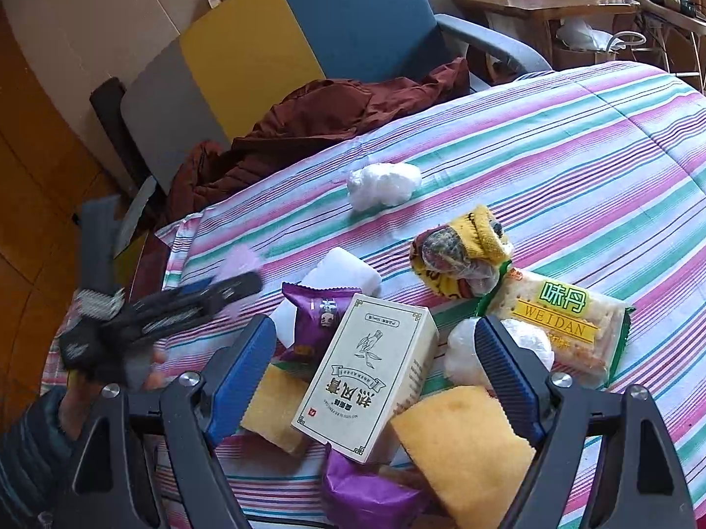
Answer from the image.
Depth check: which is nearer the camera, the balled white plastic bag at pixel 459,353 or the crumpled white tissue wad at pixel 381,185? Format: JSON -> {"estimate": "balled white plastic bag"}
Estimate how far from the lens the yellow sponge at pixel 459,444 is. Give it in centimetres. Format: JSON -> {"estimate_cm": 10.9}
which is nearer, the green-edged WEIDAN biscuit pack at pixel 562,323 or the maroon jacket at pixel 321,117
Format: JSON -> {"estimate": "green-edged WEIDAN biscuit pack"}
